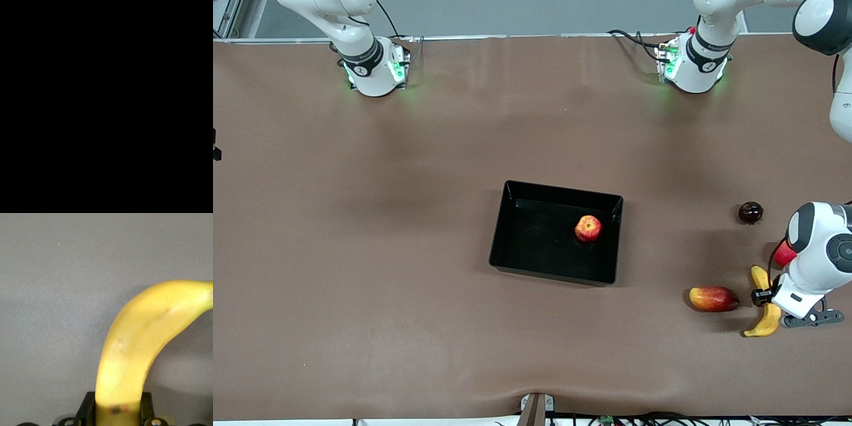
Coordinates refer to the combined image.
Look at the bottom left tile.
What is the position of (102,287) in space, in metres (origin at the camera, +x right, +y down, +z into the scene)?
(-0.003, -0.025, 0.184)

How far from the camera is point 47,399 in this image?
19.2 cm

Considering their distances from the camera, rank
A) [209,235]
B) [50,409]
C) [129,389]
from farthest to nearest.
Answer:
[50,409], [209,235], [129,389]

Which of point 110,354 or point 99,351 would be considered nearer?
point 110,354

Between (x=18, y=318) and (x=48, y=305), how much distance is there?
2.9 centimetres

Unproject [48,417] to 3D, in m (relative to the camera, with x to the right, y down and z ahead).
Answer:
(-0.048, 0.082, 0.191)

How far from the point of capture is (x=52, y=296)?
19.4cm

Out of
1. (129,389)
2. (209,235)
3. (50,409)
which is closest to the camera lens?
(129,389)

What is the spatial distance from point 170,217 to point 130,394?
134mm

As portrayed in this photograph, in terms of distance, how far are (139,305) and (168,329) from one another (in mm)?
24

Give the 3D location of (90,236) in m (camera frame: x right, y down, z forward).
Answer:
(-0.013, -0.067, 0.188)

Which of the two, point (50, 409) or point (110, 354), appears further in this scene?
point (50, 409)

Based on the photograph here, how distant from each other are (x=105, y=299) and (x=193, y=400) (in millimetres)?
103

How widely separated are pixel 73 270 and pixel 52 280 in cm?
2.0

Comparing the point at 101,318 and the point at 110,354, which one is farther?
the point at 101,318

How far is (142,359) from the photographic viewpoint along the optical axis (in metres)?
0.140

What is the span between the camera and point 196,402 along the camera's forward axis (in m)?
0.163

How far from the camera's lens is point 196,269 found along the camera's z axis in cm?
16.7

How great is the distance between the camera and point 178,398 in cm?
16.7

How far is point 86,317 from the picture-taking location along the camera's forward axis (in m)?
0.186

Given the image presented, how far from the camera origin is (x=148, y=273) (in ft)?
0.577

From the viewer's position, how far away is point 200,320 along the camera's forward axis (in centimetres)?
16.5

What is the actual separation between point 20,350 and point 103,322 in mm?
76
